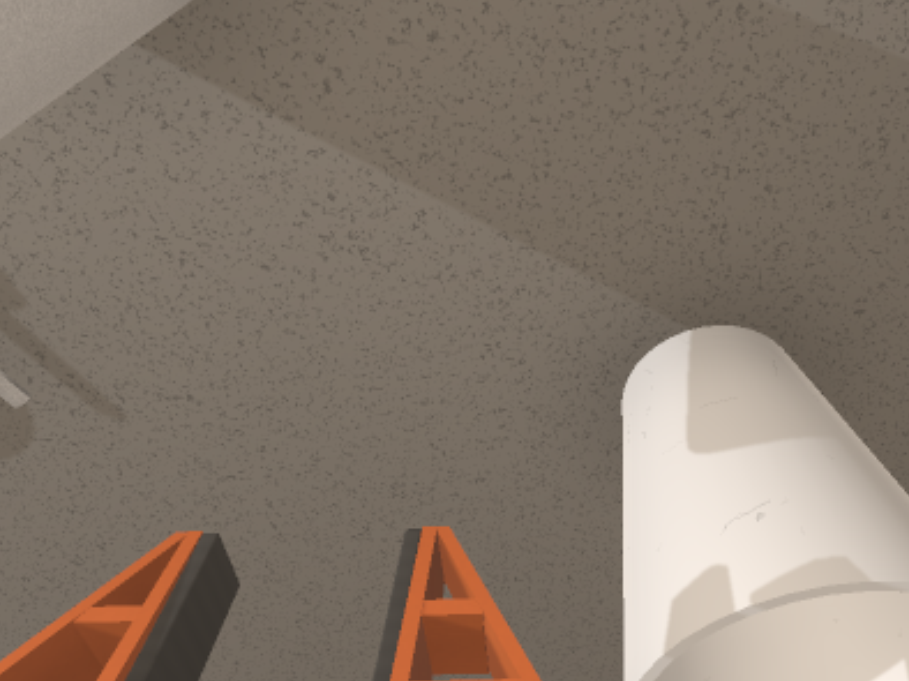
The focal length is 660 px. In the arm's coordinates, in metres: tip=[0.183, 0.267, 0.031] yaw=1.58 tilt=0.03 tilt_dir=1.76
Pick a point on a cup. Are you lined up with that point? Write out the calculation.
Cup: pixel (776, 532)
Going straight down, the gripper lands at: (426, 207)
Offset right in the image ≈ 0.079 m
Offset up in the image ≈ -0.037 m
Image right, in the arm's axes = (cos(yaw), sin(yaw)) = (cos(1.58), sin(1.58)) = (-0.009, 1.000)
Image up, in the arm's axes = (-sin(yaw), cos(yaw)) = (-1.000, -0.009)
Move = offset right × image right + offset up × image up = 0.079 × (-0.009, 1.000) + (-0.037) × (-1.000, -0.009) = (0.036, 0.079) m
Goal = tip + move = (0.183, 0.267) + (0.036, 0.079) = (0.219, 0.346) m
Distance to move = √(0.036² + 0.079²) = 0.087 m
Lined up (within 0.02 m)? 0.087 ≥ 0.02, so no
